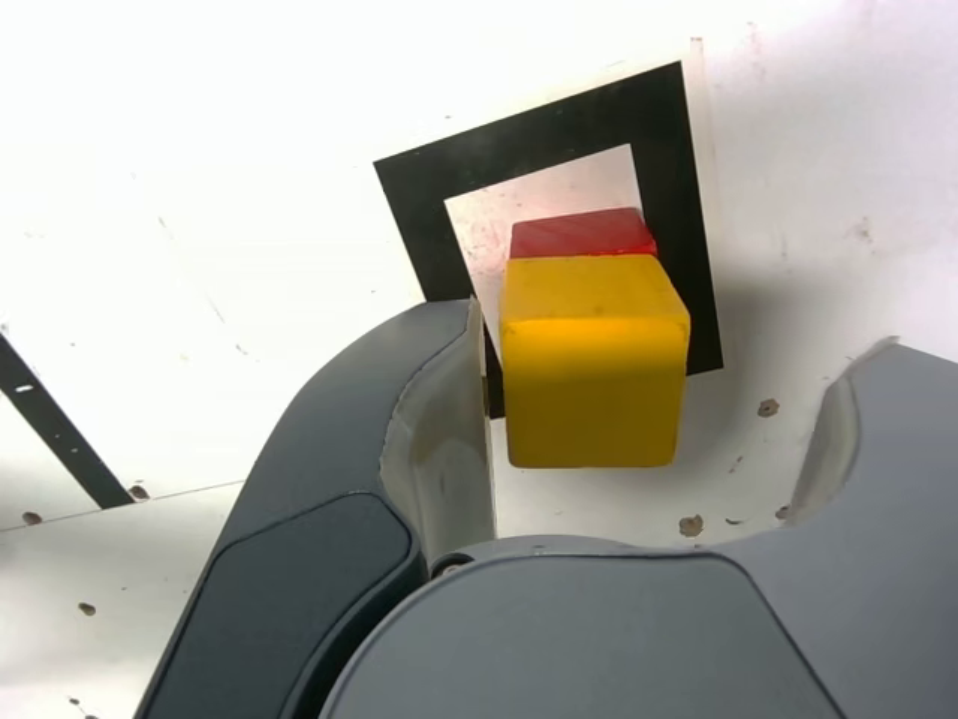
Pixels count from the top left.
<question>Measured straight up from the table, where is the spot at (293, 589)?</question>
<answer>Its height is 0.150 metres.</answer>
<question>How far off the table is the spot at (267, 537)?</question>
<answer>Its height is 0.143 metres.</answer>
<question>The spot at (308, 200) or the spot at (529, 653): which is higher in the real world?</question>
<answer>It's the spot at (529, 653).</answer>
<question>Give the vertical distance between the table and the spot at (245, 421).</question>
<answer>It's 0.000 metres up.</answer>
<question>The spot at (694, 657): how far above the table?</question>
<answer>Its height is 0.160 metres.</answer>
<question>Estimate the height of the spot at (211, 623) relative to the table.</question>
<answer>Its height is 0.154 metres.</answer>
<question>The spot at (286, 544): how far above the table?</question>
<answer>It's 0.144 metres up.</answer>
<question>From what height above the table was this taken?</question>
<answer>It's 0.193 metres up.</answer>
